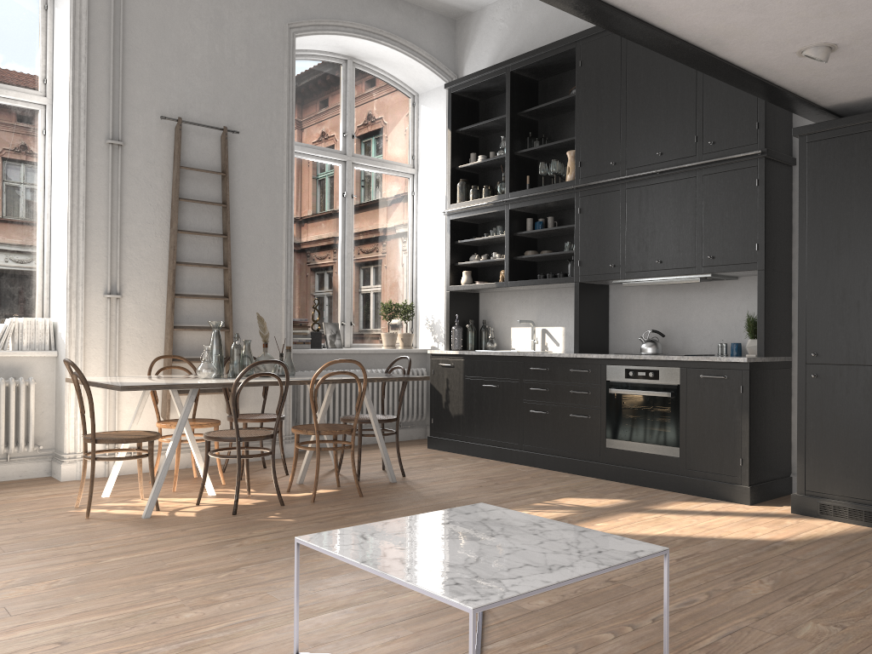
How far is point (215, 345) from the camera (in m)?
5.16
